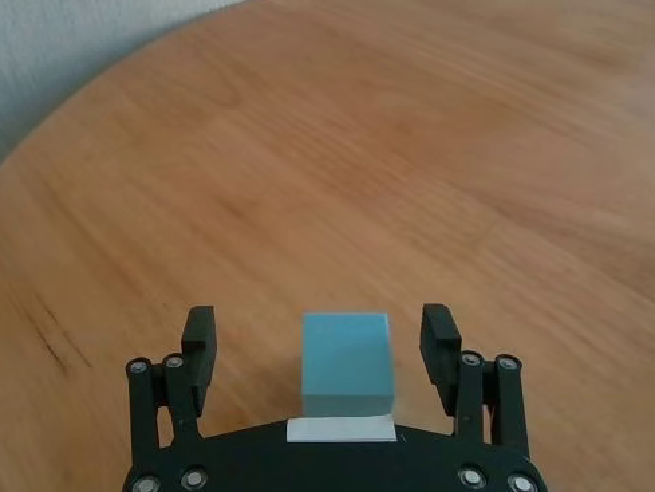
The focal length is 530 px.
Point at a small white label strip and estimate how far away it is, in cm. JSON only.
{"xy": [374, 428], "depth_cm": 11.4}
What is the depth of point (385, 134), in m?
0.301
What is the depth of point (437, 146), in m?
0.292
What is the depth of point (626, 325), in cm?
20.8
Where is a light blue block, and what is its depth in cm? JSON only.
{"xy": [347, 374], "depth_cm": 16.9}
